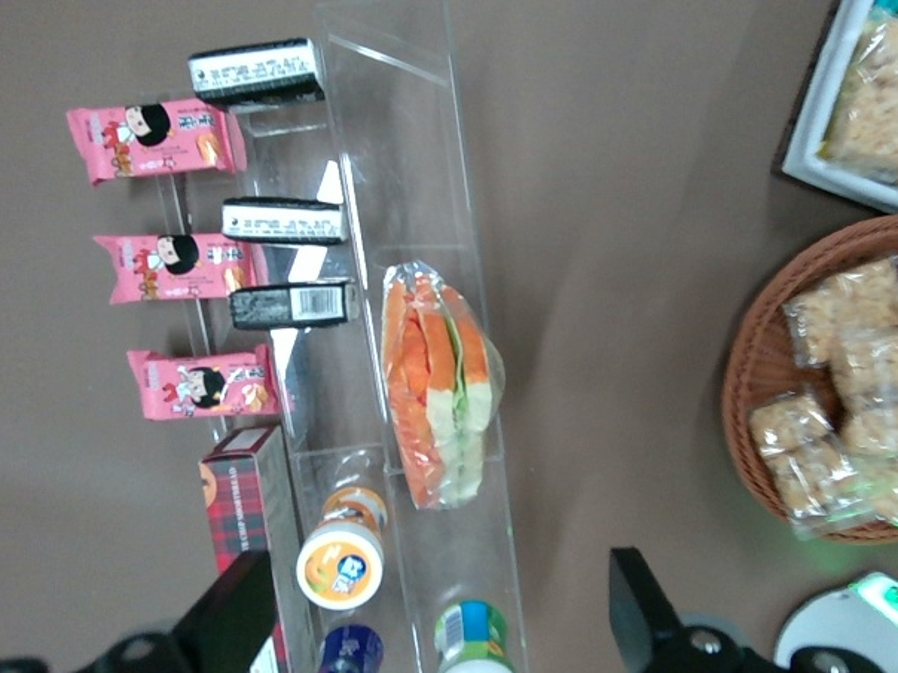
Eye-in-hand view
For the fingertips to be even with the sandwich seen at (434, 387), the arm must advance 11.4 cm.
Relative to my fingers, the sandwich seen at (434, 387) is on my left.
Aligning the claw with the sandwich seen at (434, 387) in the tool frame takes 1.3 cm left and 2.5 cm up.
